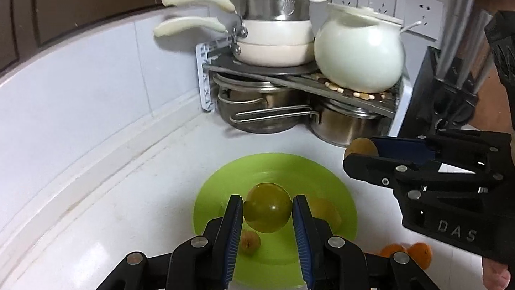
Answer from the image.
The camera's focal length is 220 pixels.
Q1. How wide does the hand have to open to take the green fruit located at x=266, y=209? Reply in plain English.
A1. A gripper closing on the green fruit located at x=266, y=209 needs an opening of about 27 mm.

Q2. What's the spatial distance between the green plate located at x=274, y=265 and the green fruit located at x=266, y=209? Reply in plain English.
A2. The actual distance between the green plate located at x=274, y=265 and the green fruit located at x=266, y=209 is close to 149 mm.

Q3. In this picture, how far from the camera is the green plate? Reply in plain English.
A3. The estimated depth of the green plate from the camera is 224 mm.

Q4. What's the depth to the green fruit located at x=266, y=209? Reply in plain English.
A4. Relative to the camera, the green fruit located at x=266, y=209 sits at a depth of 116 mm.

